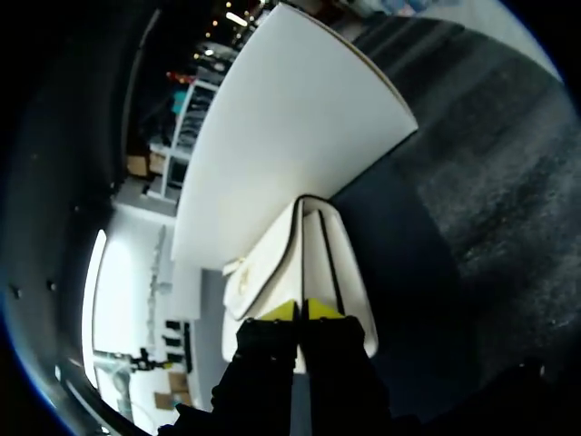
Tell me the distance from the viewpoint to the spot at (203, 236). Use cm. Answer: Estimated at 24.3 centimetres.
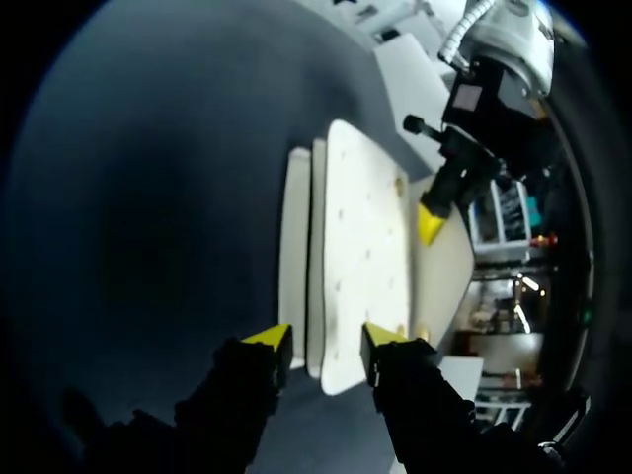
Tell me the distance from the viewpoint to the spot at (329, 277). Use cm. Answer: Estimated at 12.7 centimetres.
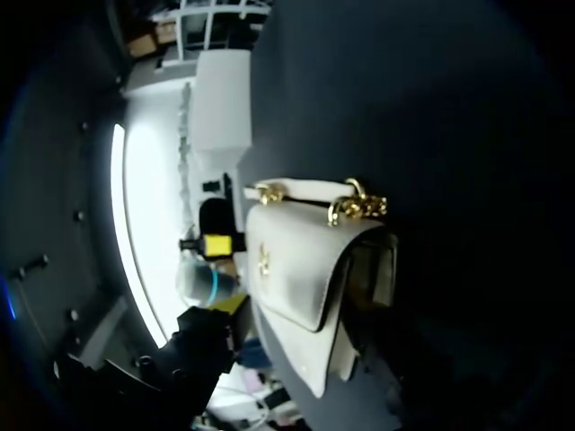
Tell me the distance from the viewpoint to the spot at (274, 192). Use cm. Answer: Estimated at 21.3 centimetres.
